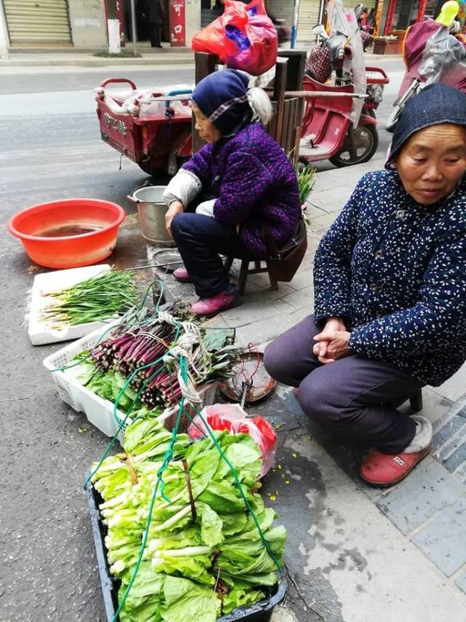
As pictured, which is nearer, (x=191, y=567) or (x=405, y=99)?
(x=191, y=567)

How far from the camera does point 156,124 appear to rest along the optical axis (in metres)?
4.51

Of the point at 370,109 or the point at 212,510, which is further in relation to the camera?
the point at 370,109

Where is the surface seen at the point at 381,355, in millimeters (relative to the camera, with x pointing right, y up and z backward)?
(587, -175, -1812)

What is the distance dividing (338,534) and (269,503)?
11.7 inches

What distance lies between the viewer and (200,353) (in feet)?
6.88

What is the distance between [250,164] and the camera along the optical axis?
2641 millimetres

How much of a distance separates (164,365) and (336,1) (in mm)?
5314

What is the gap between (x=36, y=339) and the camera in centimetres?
283

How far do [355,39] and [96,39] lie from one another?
15937 mm

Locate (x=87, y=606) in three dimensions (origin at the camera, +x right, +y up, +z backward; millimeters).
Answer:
(-509, -1034, -1602)

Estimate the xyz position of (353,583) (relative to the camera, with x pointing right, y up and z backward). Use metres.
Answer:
(0.43, -0.98, -1.64)

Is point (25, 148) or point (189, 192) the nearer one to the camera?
point (189, 192)

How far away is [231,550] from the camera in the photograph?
55.1 inches

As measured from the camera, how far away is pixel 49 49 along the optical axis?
1705cm

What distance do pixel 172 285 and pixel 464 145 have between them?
2426 mm

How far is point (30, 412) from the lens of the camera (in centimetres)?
239

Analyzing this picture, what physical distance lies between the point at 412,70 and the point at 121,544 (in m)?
6.22

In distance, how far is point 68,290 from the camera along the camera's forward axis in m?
3.06

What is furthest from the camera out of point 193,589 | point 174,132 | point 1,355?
point 174,132

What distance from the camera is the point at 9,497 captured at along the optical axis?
1.95 meters

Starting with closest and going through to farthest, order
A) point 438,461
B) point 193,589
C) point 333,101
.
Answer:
point 193,589 < point 438,461 < point 333,101

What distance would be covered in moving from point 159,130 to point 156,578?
4171 mm
